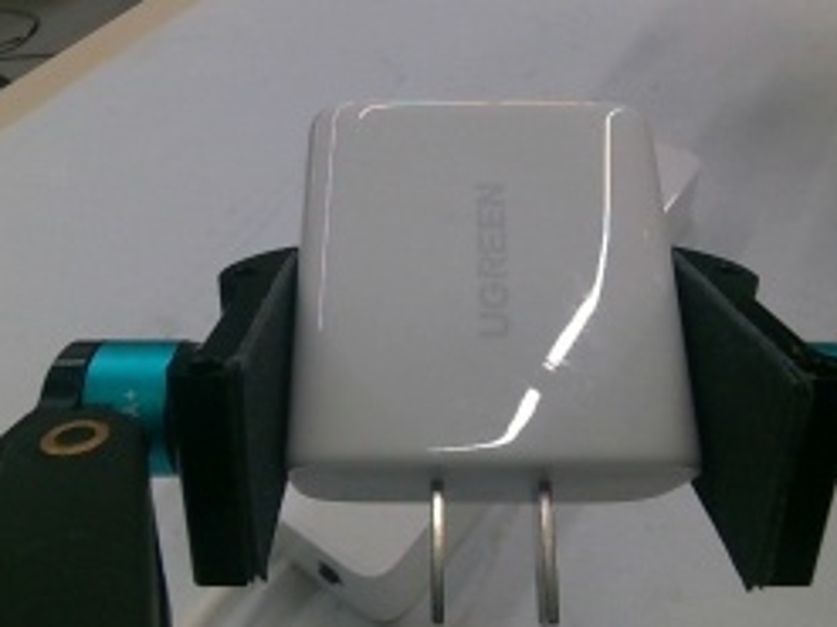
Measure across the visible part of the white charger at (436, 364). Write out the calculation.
Actual size ~ 4.8 cm
Edge pixels: (296, 364), (682, 364)
Apparent size = 682 - 296 = 386 px
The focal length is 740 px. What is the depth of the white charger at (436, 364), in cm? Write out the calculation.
Distance = focal length * actual size / apparent size = 740 * 4.8 / 386 = 9.2 cm
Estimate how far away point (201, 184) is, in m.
0.373
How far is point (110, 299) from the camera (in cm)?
31.7
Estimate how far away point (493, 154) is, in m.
0.105
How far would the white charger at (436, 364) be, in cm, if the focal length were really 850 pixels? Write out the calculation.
Distance = focal length * actual size / apparent size = 850 * 4.8 / 386 = 10.6 cm
